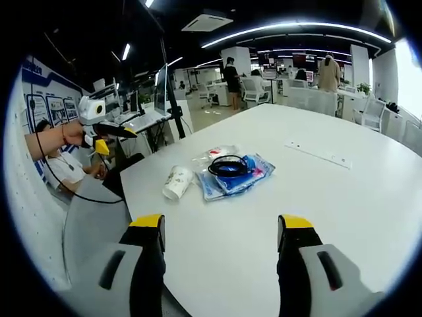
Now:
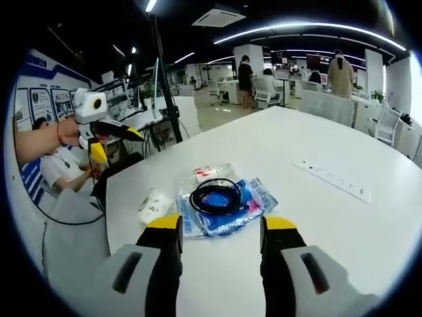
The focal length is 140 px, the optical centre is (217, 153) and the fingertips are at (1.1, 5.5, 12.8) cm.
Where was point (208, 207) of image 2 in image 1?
[224, 172]
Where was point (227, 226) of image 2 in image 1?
[240, 186]
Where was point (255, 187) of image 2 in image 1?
[256, 159]
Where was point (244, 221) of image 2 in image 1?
[252, 181]
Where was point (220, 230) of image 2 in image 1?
[235, 190]
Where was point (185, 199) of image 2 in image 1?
[203, 173]
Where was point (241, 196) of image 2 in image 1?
[247, 164]
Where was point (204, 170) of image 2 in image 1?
[215, 150]
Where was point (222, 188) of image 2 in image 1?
[231, 162]
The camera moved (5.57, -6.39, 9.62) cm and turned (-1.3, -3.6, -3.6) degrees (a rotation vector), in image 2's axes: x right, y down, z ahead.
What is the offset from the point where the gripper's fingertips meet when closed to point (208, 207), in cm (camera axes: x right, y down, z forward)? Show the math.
Match in image 1: (224, 172)
Lens distortion: too large to triangulate
Depth by eye: about 25.9 cm
Right of the camera: about -1.8 cm
Down from the camera: about 10.4 cm
From the fingertips = (right, down, depth) - fingertips = (-1.8, 10.4, 25.9) - (1.1, 5.5, 12.8) = (-2.9, 4.9, 13.1) cm
Is that point where the fingertips would close? no
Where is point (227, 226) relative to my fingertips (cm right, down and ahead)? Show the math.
Match in image 1: (240, 186)
Lens distortion: too large to triangulate
Depth by eye: about 24.5 cm
Right of the camera: about 1.8 cm
Down from the camera: about 14.2 cm
From the fingertips = (right, down, depth) - fingertips = (1.8, 14.2, 24.5) - (1.1, 5.5, 12.8) = (0.7, 8.7, 11.7) cm
Is that point where the fingertips would close? no
